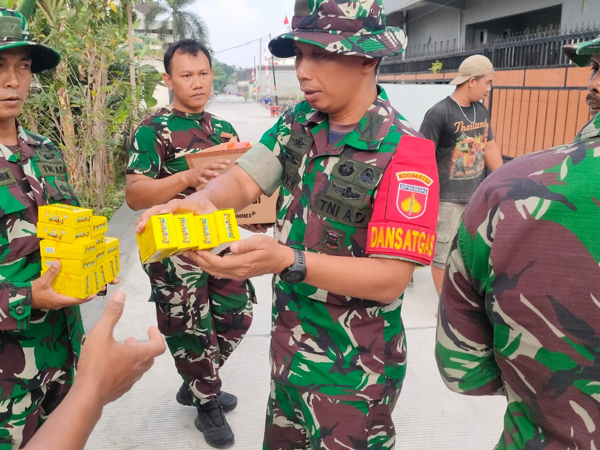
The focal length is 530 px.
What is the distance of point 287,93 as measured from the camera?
52912 millimetres

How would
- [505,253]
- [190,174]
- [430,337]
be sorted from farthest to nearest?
[430,337]
[190,174]
[505,253]

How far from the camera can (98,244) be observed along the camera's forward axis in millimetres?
1974

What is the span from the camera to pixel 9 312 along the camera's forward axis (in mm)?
1785

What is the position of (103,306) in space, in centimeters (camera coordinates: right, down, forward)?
(-162, 67, 432)

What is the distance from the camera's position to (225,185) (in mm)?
1945

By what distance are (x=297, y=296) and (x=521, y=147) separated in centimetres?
668

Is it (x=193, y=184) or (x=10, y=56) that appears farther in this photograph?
(x=193, y=184)

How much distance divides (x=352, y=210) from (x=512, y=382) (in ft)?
2.34

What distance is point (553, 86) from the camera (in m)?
6.74

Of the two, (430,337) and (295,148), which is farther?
(430,337)

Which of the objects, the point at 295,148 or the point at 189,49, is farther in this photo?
the point at 189,49

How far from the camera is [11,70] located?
6.69 feet

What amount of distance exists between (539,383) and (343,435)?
0.75m

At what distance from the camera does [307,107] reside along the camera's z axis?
203cm

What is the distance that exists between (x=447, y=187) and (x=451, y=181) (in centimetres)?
5

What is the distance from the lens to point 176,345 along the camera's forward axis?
2.96m

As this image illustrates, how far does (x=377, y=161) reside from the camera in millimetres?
1754

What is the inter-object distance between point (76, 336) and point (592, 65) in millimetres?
2375

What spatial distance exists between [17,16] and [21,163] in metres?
0.60

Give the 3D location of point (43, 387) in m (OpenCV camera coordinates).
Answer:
(-0.99, 0.63, 2.01)

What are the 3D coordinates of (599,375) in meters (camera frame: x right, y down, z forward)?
(0.60, 0.30, 1.11)

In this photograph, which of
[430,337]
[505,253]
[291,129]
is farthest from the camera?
[430,337]
